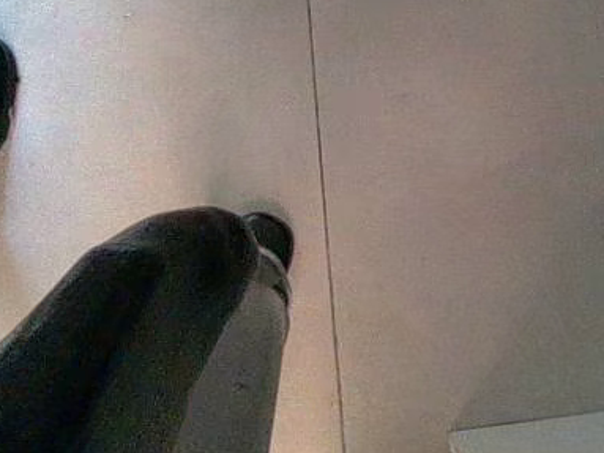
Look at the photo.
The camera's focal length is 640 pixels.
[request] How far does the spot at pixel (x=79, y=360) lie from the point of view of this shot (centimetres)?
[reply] 6.6
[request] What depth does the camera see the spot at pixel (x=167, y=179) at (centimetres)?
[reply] 64.1
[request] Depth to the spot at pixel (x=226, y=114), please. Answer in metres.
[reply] 0.635
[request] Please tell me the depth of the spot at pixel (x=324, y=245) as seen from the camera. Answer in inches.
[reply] 25.5
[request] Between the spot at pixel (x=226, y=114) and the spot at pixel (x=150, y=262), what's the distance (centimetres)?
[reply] 57.1
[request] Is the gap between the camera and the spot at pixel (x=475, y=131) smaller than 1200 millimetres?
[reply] yes
